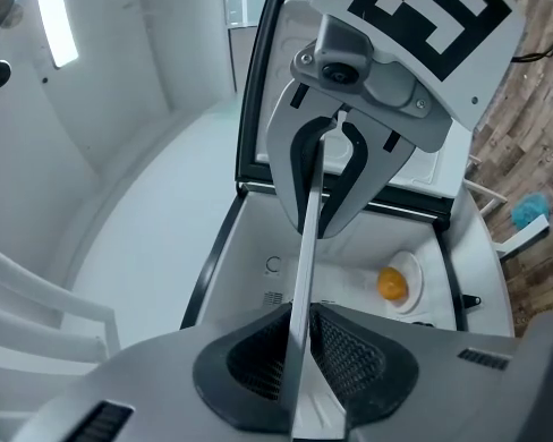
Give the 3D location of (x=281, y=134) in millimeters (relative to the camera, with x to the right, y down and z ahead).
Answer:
(2, -59, 109)

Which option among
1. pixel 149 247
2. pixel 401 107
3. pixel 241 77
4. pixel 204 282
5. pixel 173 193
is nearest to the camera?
pixel 401 107

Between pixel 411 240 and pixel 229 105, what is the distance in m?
2.382

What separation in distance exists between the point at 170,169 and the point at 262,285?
130.3cm

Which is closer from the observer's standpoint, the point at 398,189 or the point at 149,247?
the point at 398,189

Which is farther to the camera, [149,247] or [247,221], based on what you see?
[149,247]

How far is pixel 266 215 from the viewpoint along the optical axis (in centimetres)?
38.1

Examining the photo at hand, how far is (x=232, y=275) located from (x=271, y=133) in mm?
266

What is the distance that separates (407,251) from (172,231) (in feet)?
3.586

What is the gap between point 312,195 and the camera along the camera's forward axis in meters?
0.123

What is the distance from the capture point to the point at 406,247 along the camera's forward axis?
33.6cm

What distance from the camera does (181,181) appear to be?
45.93 inches

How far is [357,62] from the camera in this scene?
55 millimetres

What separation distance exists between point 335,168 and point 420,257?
276 millimetres

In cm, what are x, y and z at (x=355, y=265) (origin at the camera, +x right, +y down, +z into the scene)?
(22.0, 12.9, 44.3)

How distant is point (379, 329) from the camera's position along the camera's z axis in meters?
0.058

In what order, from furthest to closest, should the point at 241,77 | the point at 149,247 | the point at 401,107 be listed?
the point at 241,77 → the point at 149,247 → the point at 401,107

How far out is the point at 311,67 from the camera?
0.072 m

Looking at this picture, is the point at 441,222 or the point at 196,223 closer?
the point at 441,222

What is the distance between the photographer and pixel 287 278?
0.446 meters

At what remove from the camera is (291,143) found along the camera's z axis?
11.0 centimetres

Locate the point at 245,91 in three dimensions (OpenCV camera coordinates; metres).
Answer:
(-0.062, -0.232, 0.266)
